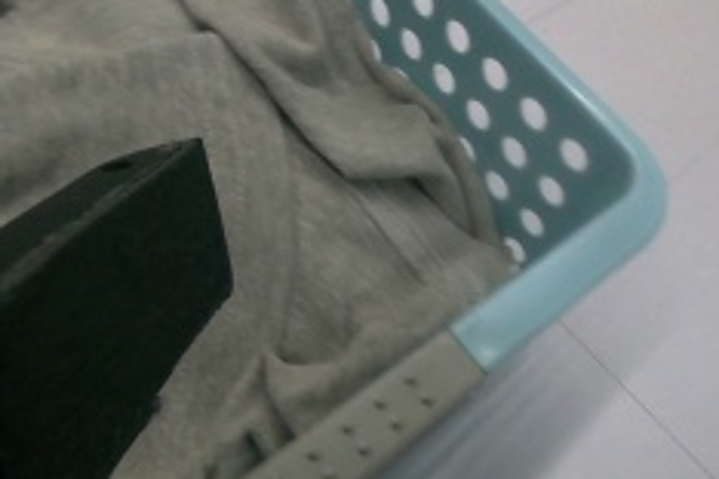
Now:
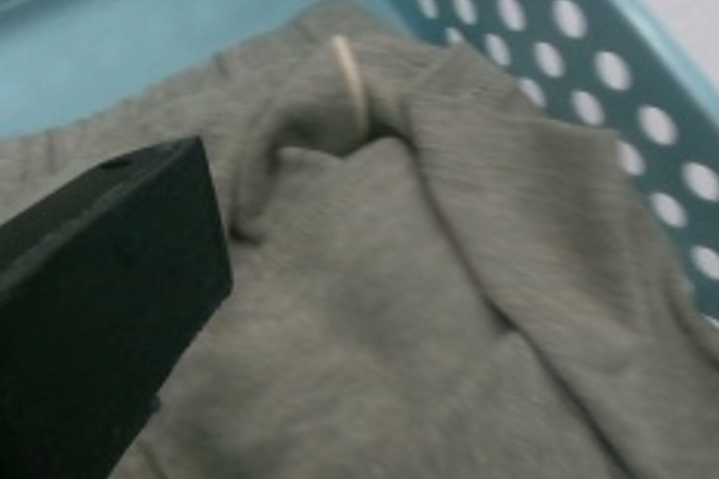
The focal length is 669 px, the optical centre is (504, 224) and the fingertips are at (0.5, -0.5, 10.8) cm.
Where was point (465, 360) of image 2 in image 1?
[162, 36]
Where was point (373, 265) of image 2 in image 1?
out of view
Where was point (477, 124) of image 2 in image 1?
out of view
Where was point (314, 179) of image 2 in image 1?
out of view
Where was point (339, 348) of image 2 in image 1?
[67, 48]
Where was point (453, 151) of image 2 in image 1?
out of view
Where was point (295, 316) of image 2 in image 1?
[37, 39]
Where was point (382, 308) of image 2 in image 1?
[101, 12]
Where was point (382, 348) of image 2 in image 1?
[98, 38]
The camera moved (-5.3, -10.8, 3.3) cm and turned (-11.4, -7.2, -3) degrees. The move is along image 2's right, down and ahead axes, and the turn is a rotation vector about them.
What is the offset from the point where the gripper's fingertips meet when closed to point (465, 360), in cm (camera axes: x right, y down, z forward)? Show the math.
In image 1: (162, 36)
Lens distortion: small
With the camera's turn undone = (162, 36) rotated by (11.4, 7.2, 3) degrees = (254, -120)
Parallax in y = -120 - 360 = -480 px
Pixels from centre = -120 - 224 = -344 px
Depth = (focal length * move down - pixels from centre * move ahead) / parallax = (669 * (-10.8) - (-344) * 3.3) / (-480) = (-7225.2 - (-1135.2)) / (-480) = -6090 / (-480) = 12.7 cm
Right of the camera = (x - centre x) * depth / focal length = (465 - 504) * 12.7 / 669 = -0.7 cm
Down from the camera = (y - centre y) * depth / focal length = (360 - 224) * 12.7 / 669 = 2.6 cm
From the fingertips = (right, down, depth) - fingertips = (-0.7, 2.6, 12.7) - (0.5, -0.5, 10.8) = (-1.2, 3.1, 1.9) cm
Between the fingers? no
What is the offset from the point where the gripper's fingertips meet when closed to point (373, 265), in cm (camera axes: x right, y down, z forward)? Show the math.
In image 1: out of view, so can't triangulate
Estimated depth ~ 13.6 cm
Right of the camera = (x - centre x) * depth / focal length = (373 - 504) * 13.6 / 669 = -2.7 cm
Down from the camera = (y - centre y) * depth / focal length = (265 - 224) * 13.6 / 669 = 0.8 cm
From the fingertips = (right, down, depth) - fingertips = (-2.7, 0.8, 13.6) - (0.5, -0.5, 10.8) = (-3.2, 1.3, 2.8) cm
Between the fingers? no
